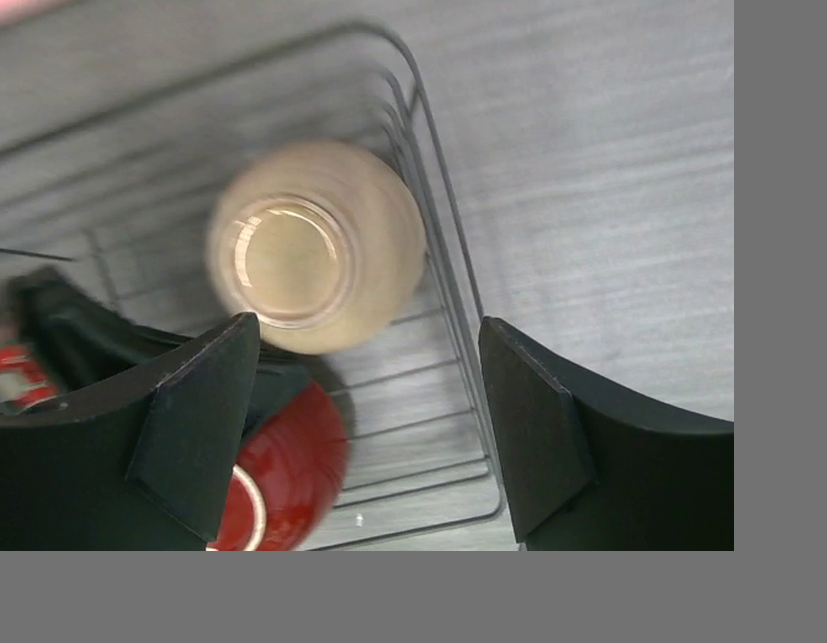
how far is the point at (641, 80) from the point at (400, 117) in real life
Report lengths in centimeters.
13.1 cm
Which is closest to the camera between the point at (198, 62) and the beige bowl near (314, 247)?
The beige bowl near (314, 247)
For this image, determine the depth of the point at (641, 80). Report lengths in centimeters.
25.5 cm
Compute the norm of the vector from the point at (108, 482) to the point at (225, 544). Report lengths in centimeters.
19.2 cm
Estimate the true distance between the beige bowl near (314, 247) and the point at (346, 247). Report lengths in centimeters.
1.4 cm
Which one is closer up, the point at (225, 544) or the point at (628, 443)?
The point at (628, 443)
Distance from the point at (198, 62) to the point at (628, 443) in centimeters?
30.2 cm
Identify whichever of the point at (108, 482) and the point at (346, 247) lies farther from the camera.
The point at (346, 247)
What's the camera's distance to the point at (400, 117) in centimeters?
27.6 cm
